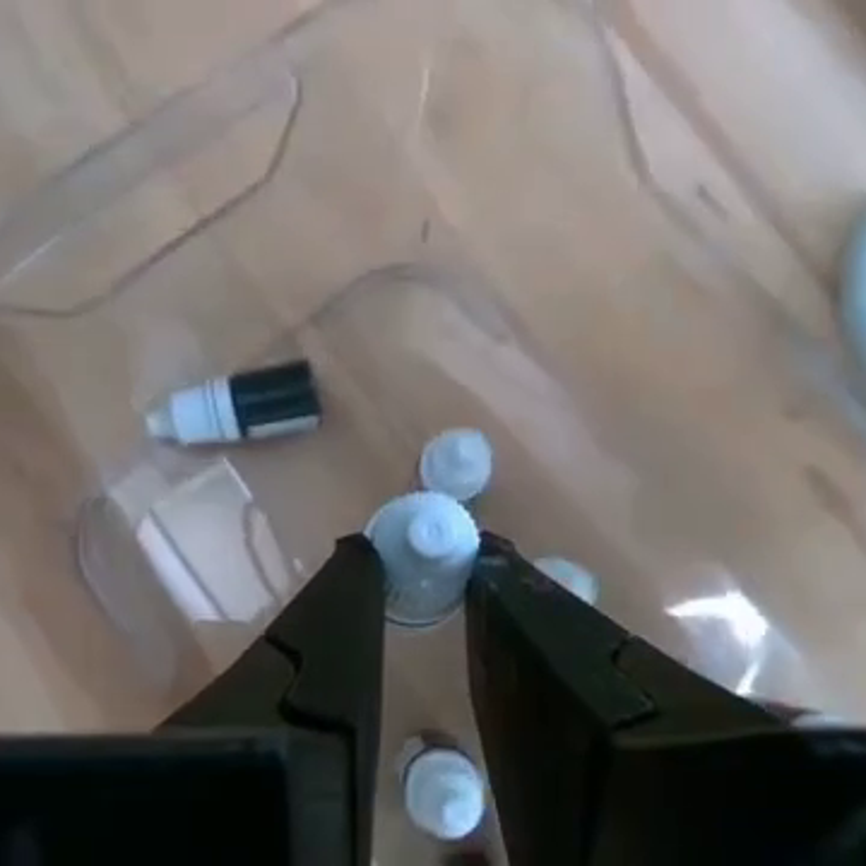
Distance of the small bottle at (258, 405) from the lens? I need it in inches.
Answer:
About 9 inches
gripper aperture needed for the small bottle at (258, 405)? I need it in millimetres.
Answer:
About 18 millimetres
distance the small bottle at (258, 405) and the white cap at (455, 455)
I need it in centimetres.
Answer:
About 6 centimetres
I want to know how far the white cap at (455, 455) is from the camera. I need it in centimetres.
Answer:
About 19 centimetres
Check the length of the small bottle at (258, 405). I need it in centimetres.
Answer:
About 5 centimetres
